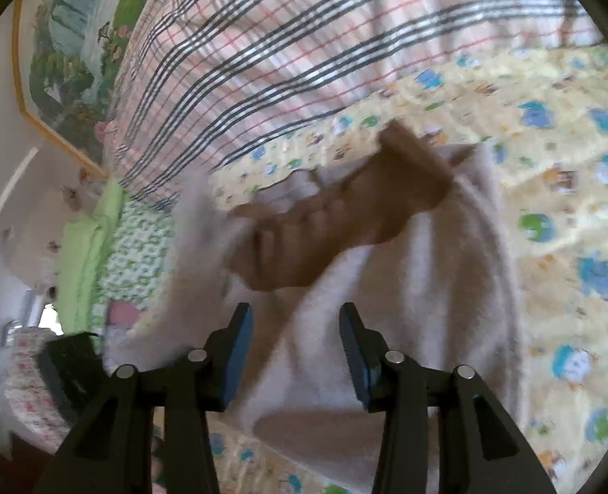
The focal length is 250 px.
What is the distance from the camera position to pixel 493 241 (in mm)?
121

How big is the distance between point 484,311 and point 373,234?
0.12 meters

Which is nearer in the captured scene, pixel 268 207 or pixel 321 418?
pixel 321 418

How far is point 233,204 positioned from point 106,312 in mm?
655

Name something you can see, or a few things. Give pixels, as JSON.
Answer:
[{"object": "framed painting", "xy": [67, 72]}, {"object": "yellow cartoon-print sheet", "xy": [560, 205]}]

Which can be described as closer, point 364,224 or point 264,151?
point 364,224

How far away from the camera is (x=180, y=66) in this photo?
0.29 metres

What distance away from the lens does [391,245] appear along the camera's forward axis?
188mm

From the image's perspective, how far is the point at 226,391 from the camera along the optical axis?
67 millimetres

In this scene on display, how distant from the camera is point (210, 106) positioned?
1.217 ft

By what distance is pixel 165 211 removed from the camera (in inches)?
29.91

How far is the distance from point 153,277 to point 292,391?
2.323ft

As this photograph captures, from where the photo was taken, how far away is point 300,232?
28.5cm

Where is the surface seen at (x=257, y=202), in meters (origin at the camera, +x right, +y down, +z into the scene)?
(-0.067, -0.065, 0.353)

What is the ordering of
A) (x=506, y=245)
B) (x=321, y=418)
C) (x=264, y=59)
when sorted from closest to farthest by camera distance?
(x=506, y=245), (x=321, y=418), (x=264, y=59)

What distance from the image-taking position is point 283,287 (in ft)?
0.85

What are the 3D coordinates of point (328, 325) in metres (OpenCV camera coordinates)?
(0.019, 0.061, 0.188)
